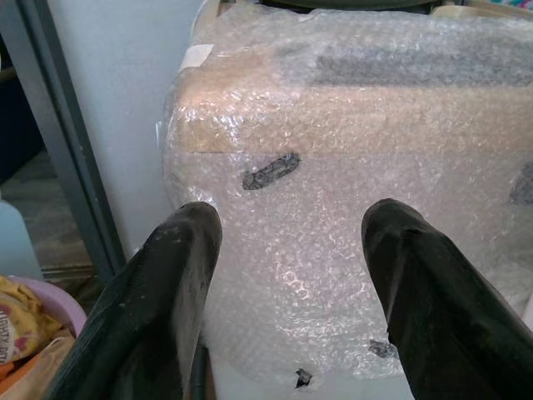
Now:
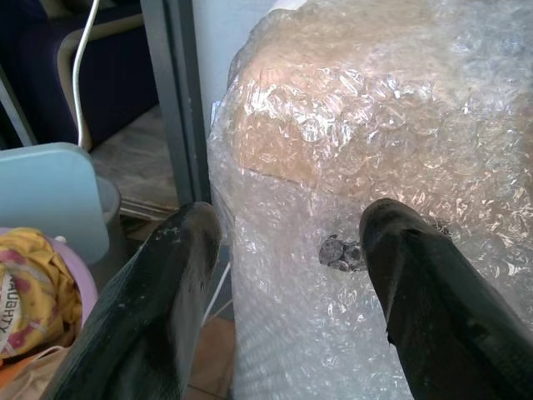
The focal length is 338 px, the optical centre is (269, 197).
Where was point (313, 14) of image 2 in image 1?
[208, 67]
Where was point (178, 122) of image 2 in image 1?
[73, 171]
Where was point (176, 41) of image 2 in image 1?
[58, 98]
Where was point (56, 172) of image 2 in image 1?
out of view
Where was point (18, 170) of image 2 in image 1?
out of view
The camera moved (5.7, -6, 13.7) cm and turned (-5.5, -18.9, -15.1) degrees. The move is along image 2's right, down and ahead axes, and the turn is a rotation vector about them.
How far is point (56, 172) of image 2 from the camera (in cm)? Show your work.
Same point in image 1: out of view, so can't triangulate
Depth ≈ 43.9 cm
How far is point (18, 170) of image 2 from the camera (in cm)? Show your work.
Same point in image 1: out of view, so can't triangulate
Depth ≈ 41.7 cm
